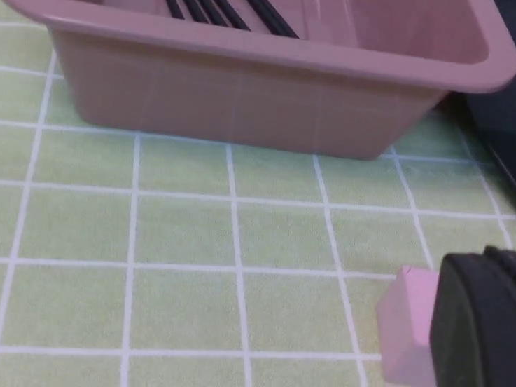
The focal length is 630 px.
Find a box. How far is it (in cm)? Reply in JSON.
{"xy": [246, 85], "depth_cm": 28.1}
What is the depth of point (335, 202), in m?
0.320
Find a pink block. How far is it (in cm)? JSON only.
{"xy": [406, 324], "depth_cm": 24.4}
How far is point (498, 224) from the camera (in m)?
0.331
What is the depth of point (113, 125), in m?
0.322
